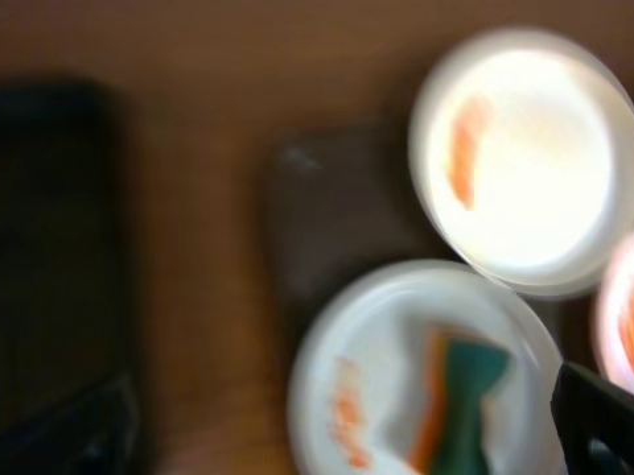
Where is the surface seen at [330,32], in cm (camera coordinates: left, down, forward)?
(-1.1, -16.2, 33.8)

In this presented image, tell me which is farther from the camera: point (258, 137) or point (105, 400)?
point (258, 137)

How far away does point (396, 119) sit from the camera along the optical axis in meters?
0.327

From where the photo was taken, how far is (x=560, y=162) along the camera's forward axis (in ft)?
1.065

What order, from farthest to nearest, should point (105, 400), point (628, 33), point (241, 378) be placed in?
point (628, 33) > point (241, 378) > point (105, 400)

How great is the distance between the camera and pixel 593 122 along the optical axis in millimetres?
323

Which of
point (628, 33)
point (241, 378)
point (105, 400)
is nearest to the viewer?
point (105, 400)

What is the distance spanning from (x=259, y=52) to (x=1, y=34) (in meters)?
0.179

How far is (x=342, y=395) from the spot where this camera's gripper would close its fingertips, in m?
0.204

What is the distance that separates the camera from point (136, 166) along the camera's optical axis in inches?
12.17

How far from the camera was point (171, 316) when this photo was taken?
29.1 centimetres

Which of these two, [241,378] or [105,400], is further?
[241,378]

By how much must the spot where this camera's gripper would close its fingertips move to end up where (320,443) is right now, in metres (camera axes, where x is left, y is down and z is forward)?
(0.004, 0.099, 0.179)

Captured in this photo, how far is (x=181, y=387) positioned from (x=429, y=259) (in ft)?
0.622

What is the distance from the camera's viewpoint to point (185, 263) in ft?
0.979

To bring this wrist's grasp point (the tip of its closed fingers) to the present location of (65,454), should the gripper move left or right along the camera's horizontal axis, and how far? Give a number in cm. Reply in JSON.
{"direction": "left", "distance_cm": 4.9}

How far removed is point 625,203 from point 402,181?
175 mm

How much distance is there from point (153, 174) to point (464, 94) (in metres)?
0.231

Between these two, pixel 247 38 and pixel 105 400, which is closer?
pixel 105 400

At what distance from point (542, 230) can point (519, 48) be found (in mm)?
139

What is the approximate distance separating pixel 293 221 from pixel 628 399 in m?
0.251

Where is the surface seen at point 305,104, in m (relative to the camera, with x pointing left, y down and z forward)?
(0.008, -0.100, 0.325)

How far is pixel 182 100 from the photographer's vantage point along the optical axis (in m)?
0.319

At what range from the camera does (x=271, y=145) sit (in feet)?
1.041

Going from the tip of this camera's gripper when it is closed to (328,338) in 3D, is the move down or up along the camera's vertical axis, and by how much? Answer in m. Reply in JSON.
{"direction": "down", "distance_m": 0.035}

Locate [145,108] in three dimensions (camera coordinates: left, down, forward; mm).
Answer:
(122, -92, 316)

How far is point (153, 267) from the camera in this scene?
11.66 inches
